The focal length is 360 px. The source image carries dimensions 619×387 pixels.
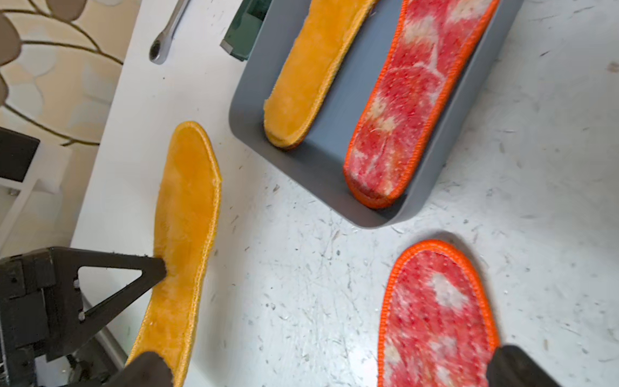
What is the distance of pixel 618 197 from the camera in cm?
17.3

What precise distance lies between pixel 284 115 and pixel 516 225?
18.4 cm

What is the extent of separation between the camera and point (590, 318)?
17.6 centimetres

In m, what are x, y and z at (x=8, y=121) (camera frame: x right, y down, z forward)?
(-0.445, -0.102, 0.546)

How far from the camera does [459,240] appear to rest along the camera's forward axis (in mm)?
218

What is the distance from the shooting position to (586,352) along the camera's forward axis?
0.176 m

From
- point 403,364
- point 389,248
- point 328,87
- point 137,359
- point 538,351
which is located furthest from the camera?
point 328,87

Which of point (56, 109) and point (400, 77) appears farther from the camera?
point (56, 109)

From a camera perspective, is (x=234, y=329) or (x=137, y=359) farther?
(x=234, y=329)

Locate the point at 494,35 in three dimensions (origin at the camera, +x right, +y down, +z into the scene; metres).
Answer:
(0.107, -0.086, 0.201)

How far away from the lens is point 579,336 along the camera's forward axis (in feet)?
0.586

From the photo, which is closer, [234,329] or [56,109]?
[234,329]

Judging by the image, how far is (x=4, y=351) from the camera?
0.786 feet

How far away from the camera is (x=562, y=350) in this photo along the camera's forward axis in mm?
182

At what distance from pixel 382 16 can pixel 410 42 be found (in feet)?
0.150

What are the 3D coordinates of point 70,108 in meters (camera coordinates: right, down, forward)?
(-0.387, -0.132, 0.594)

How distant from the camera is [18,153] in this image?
0.869 feet

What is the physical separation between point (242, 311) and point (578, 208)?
0.255 meters

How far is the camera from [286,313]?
0.962 feet

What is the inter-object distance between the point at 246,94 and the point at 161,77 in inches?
8.38

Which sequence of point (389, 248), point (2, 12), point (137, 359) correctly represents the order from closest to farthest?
point (137, 359), point (389, 248), point (2, 12)

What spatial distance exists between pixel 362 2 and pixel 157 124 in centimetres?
30.8

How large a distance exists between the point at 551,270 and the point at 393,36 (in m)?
0.173
